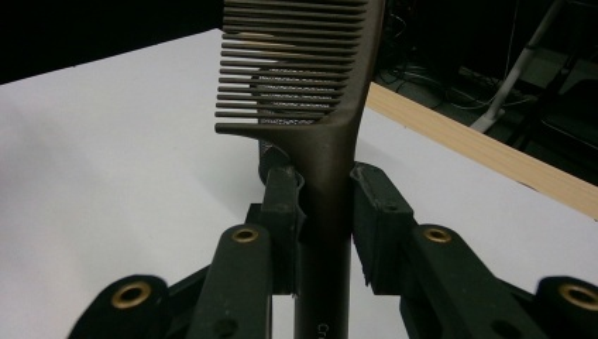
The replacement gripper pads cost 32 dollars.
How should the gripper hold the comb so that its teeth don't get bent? Grip it by the handle and keep the fingers clear of the teeth.
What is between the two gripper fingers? The handle of a dark comb is between the two gripper fingers.
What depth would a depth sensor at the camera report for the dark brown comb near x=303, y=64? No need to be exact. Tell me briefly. Looks like 0.10 m.
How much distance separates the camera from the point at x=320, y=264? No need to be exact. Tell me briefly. Depth: 0.09 m.
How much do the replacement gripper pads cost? The replacement gripper pads cost 32 dollars.
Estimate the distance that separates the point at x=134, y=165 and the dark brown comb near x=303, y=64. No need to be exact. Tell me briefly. Looks like 0.27 m.
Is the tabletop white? Yes, the tabletop is white.
